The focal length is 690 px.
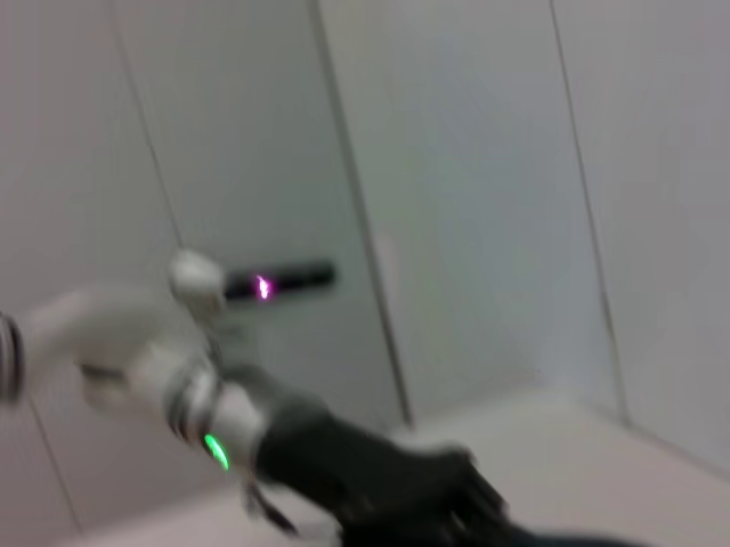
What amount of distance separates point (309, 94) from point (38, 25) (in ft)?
1.397

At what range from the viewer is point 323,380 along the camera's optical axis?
1.395 metres

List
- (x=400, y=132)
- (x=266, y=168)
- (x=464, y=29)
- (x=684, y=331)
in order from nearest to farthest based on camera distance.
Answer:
(x=684, y=331), (x=464, y=29), (x=400, y=132), (x=266, y=168)

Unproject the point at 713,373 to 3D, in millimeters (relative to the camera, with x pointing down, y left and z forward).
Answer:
(77, -269, 551)

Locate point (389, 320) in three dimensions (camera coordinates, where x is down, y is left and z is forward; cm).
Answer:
(8.5, -3.2, 130.7)

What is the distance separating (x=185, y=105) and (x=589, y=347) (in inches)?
30.56

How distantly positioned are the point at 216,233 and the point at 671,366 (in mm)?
847

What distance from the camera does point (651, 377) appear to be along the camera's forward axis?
62.0cm

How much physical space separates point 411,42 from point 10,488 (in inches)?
44.06

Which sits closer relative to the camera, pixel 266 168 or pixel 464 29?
pixel 464 29

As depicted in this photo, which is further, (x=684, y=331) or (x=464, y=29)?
(x=464, y=29)

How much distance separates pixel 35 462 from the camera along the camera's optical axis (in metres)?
1.326

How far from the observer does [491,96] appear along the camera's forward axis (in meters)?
0.707

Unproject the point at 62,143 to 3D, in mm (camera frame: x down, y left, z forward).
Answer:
(-212, 494, 1109)

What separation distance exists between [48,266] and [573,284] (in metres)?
0.894

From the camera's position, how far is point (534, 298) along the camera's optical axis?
2.480ft

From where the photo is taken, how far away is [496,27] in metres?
0.661

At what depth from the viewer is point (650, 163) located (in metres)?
0.532

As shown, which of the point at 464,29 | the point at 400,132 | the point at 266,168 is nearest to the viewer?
the point at 464,29

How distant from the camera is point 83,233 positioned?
117.1 centimetres

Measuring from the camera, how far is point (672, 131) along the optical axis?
50.3 cm

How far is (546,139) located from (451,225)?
0.869ft

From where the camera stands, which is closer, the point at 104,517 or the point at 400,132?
the point at 400,132
